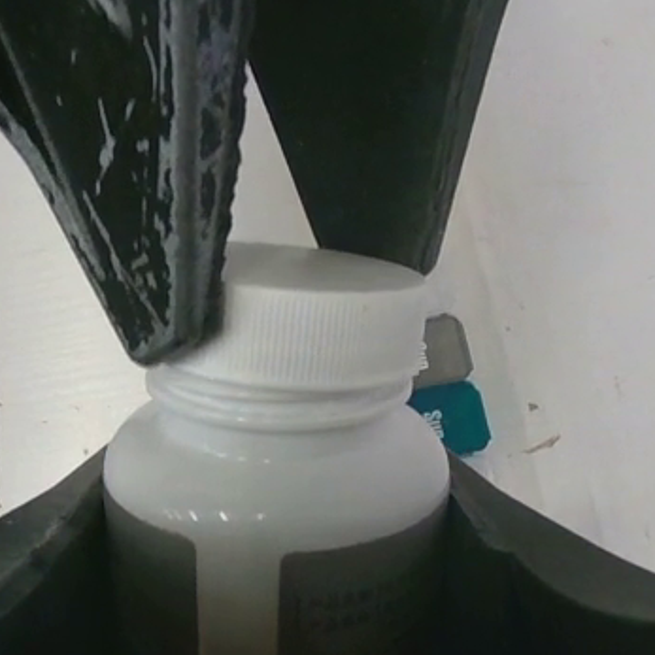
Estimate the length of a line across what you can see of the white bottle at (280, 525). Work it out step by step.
Actual size ≈ 4.5 cm
Edges: (110, 525), (438, 525)
Apparent size = 438 - 110 = 328 px
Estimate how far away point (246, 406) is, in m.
0.088
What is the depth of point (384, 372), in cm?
9.1
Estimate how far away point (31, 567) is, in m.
0.082
